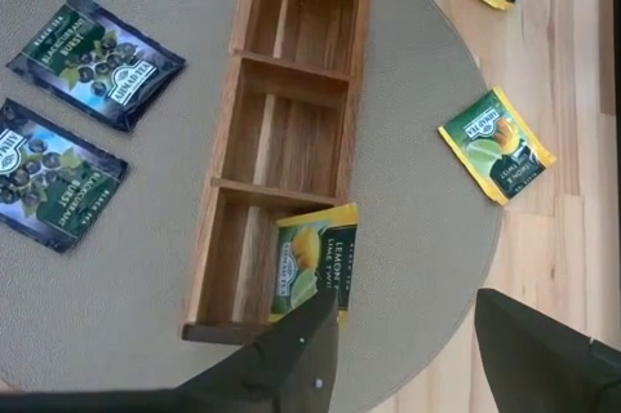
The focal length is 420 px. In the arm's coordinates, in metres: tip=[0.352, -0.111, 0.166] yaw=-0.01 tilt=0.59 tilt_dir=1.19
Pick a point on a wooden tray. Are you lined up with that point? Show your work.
Wooden tray: at (285, 134)
Going straight down, the gripper lands at: (326, 307)
Gap right in the picture ≈ -0.032 m
Gap up in the picture ≈ 0.114 m
Picture right, in the arm's axes = (cos(yaw), sin(yaw)) = (cos(-0.01), sin(-0.01)) = (1.000, -0.010)
Picture up, in the arm's axes = (-sin(yaw), cos(yaw)) = (0.010, 1.000)
Move = gap right × picture right + gap up × picture up = -0.032 × (1.000, -0.010) + 0.114 × (0.010, 1.000) = (-0.031, 0.114) m
New position = tip + move = (0.352, -0.111) + (-0.031, 0.114) = (0.321, 0.003) m
Length of the move = √((-0.031)² + 0.114²) = 0.118 m
Lined up (within 0.02 m)? 0.118 ≥ 0.02, so no
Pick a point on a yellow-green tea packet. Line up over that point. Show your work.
Yellow-green tea packet: at (316, 234)
Going straight down, the gripper lands at: (326, 307)
Gap right in the picture ≈ -0.013 m
Gap up in the picture ≈ 0.040 m
Picture right, in the arm's axes = (cos(yaw), sin(yaw)) = (cos(-0.01), sin(-0.01)) = (1.000, -0.010)
Picture up, in the arm's axes = (-sin(yaw), cos(yaw)) = (0.010, 1.000)
Move = gap right × picture right + gap up × picture up = -0.013 × (1.000, -0.010) + 0.040 × (0.010, 1.000) = (-0.013, 0.040) m
New position = tip + move = (0.352, -0.111) + (-0.013, 0.040) = (0.339, -0.071) m
Length of the move = √((-0.013)² + 0.040²) = 0.042 m
Lined up before moving (within 0.02 m)? 0.042 ≥ 0.02, so no
